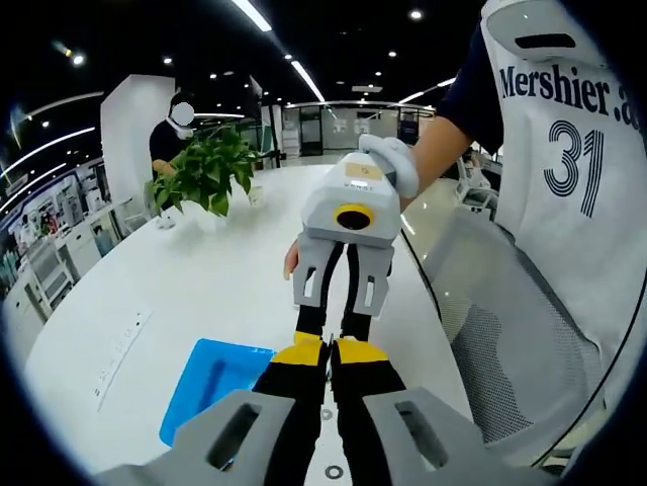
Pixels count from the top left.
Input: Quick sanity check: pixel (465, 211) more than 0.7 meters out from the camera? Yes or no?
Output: no
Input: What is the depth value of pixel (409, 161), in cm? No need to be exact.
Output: 15
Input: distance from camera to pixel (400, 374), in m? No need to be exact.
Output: 0.24
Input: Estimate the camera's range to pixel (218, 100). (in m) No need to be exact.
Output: 3.81
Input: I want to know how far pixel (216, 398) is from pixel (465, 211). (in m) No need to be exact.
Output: 0.52
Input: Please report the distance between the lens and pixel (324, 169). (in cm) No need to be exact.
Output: 154
